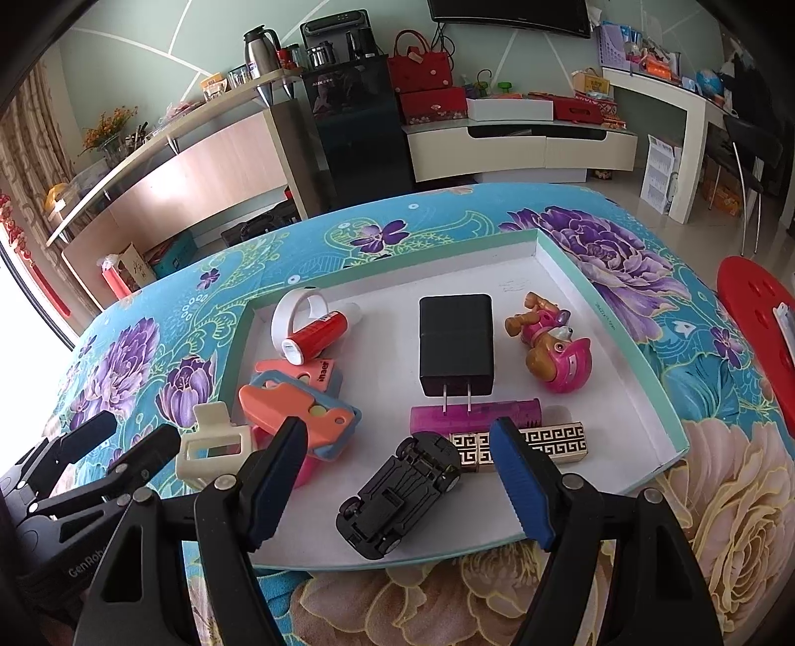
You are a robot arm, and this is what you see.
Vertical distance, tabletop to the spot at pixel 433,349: 0.051 m
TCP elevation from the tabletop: 0.055 m
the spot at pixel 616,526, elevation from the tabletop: 0.097 m
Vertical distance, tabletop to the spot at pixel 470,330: 0.053 m
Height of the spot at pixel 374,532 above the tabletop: 0.025 m
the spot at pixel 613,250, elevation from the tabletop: 0.000 m
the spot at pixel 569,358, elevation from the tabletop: 0.035 m
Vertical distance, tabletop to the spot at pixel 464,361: 0.050 m
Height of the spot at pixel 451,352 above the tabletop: 0.051 m
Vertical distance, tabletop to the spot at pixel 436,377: 0.048 m
